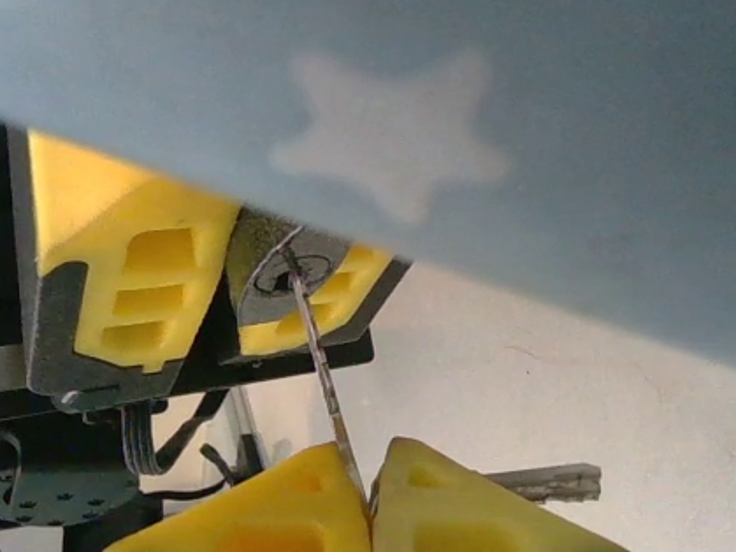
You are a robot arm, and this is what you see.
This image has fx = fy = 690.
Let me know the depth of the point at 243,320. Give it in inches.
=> 4.2 in.
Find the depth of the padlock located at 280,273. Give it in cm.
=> 9.7 cm.
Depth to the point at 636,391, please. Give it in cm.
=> 15.0 cm.
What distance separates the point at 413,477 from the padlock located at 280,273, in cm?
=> 3.3 cm.
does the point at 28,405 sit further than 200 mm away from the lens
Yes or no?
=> No.
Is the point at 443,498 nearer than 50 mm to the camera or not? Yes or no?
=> No.
